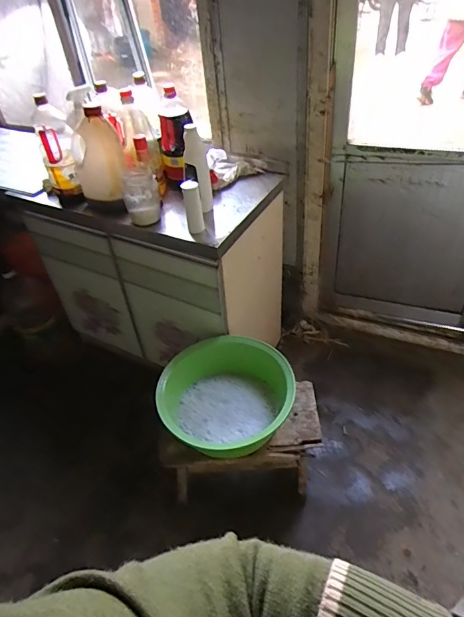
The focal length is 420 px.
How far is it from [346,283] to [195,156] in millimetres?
904

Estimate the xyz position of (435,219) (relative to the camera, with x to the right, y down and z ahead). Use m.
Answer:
(0.690, -0.302, 1.405)

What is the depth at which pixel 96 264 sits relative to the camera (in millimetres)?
1427

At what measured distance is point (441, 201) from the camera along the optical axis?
1348mm

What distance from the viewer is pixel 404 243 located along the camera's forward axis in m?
1.519

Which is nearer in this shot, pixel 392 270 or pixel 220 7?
pixel 220 7

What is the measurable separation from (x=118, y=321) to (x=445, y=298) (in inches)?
48.13

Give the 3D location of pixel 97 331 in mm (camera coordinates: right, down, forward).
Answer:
(-579, 97, 1795)

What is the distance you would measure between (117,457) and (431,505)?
106.3 centimetres

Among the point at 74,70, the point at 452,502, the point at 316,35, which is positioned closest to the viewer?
the point at 316,35

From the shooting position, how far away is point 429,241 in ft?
4.822

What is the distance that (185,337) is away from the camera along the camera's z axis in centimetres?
143.3

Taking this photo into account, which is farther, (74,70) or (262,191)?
(74,70)

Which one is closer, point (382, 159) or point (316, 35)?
point (316, 35)

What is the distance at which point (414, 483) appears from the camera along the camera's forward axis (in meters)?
1.278

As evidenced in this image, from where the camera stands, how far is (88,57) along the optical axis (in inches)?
56.47

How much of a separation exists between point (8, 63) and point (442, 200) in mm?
1677

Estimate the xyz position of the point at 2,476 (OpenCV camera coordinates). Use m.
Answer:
(-0.809, 0.594, 1.477)

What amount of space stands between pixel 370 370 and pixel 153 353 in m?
0.879

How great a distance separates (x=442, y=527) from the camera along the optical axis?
120.6cm

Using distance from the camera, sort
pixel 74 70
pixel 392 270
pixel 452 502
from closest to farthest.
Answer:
pixel 452 502
pixel 74 70
pixel 392 270

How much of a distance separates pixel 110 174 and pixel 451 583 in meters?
1.424

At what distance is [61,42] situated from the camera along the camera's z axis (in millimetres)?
1382
